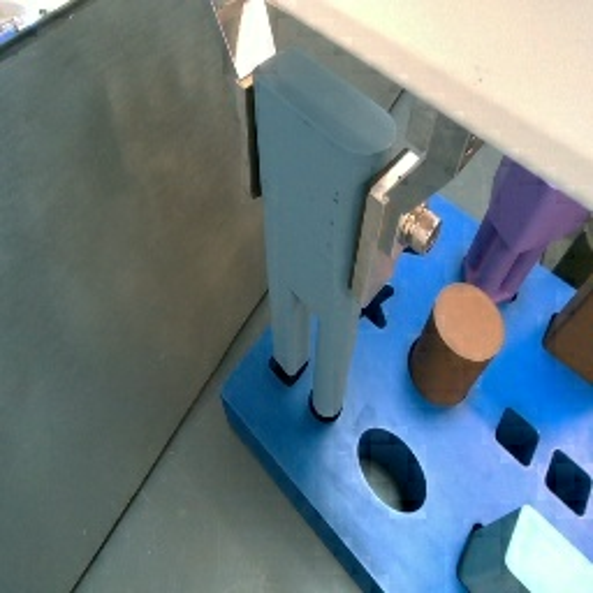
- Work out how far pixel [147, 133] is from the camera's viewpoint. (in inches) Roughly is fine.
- I'd say 10 inches.
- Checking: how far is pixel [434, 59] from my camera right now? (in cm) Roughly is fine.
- It's about 6 centimetres away.
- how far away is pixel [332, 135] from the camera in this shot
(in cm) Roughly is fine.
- Maybe 11 centimetres.
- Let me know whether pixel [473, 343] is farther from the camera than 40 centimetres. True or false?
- False.
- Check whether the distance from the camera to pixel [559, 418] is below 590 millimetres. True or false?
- True.
